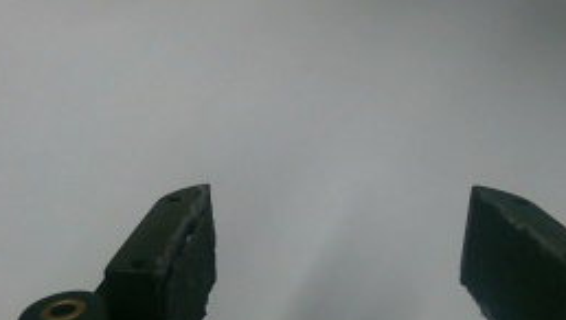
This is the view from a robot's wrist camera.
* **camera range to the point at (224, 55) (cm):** 26.4
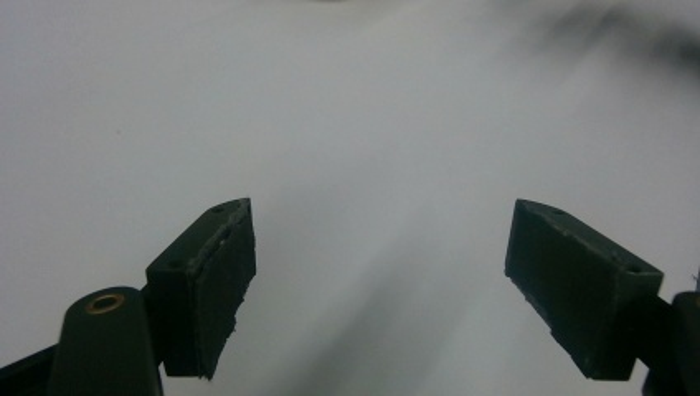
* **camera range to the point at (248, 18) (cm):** 28.5
